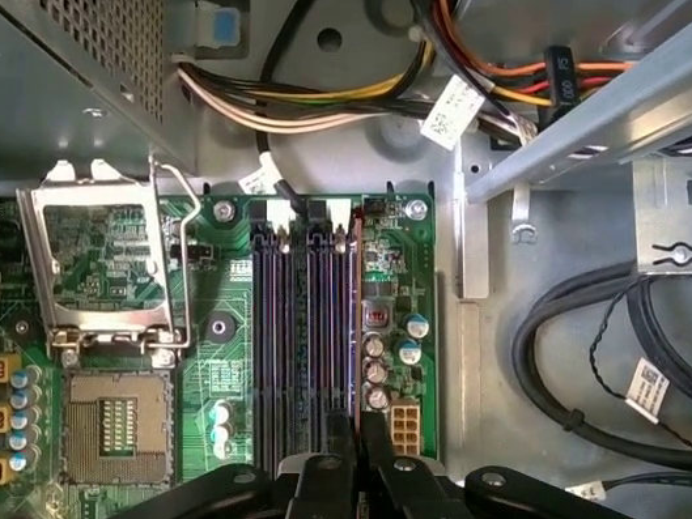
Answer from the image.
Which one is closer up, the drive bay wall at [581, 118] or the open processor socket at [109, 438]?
drive bay wall
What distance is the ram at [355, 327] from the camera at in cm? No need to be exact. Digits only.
19
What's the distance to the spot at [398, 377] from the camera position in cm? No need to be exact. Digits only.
19
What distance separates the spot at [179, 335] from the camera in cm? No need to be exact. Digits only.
19
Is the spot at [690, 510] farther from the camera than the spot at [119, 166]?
yes
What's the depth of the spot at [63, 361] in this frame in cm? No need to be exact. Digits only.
18
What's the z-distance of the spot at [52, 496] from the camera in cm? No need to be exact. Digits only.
18
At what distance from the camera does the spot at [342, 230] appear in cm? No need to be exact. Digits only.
18
